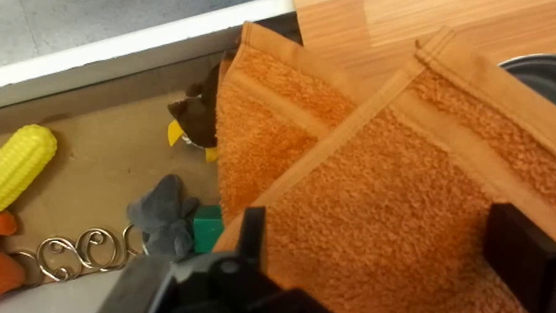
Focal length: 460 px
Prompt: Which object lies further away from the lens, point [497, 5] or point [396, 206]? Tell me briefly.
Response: Looks like point [497, 5].

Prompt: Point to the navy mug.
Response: I don't see a navy mug.

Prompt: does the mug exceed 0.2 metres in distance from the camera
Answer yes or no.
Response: This photo doesn't show any mug.

